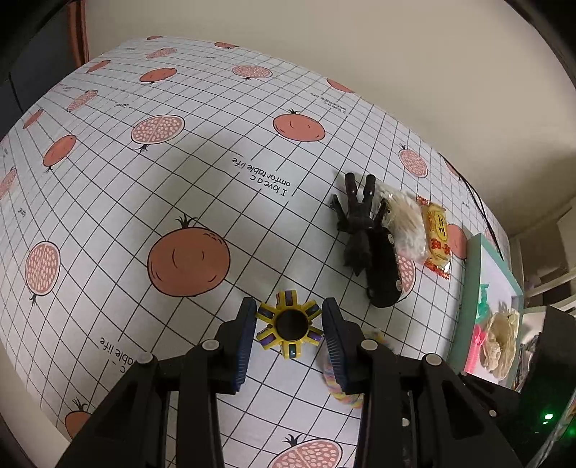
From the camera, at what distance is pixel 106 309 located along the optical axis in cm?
13.5

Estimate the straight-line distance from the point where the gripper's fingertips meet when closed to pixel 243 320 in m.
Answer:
0.040

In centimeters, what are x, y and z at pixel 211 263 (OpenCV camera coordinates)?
(-6.2, 1.3, 17.4)

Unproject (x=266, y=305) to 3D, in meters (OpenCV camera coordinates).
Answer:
(-0.011, 0.031, 0.115)

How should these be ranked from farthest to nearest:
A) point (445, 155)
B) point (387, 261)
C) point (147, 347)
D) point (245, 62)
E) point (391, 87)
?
point (445, 155), point (391, 87), point (245, 62), point (387, 261), point (147, 347)

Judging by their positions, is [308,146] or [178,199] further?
[308,146]

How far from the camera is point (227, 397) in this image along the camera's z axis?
5.45 inches

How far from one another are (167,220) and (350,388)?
18.6 centimetres

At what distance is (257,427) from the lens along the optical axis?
13.4cm

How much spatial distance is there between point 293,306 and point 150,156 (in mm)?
217

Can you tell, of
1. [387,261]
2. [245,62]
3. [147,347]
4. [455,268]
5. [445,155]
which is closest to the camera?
[147,347]

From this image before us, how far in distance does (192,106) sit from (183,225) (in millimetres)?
186

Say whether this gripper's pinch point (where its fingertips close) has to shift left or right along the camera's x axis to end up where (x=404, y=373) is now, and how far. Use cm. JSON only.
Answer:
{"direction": "right", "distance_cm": 4.4}

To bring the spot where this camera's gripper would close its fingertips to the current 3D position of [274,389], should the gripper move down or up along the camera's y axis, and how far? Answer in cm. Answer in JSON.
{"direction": "down", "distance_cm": 7.8}

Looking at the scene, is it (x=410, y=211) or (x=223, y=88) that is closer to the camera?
(x=410, y=211)

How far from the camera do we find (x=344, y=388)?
6.7 centimetres

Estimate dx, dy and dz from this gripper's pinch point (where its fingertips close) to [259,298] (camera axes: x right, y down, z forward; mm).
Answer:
(-22, 7, 44)

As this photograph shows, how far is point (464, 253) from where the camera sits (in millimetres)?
267

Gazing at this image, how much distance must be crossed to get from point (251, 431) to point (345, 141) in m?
0.346

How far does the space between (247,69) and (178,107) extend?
16.9cm

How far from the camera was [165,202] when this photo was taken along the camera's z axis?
18.2cm

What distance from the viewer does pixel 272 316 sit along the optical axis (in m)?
0.115

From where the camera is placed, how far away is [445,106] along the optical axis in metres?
0.310

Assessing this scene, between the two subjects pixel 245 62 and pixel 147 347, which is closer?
pixel 147 347

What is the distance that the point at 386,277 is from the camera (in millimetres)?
179

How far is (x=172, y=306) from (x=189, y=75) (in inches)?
14.42

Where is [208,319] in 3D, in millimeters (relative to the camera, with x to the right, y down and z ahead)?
(-61, 56, 158)
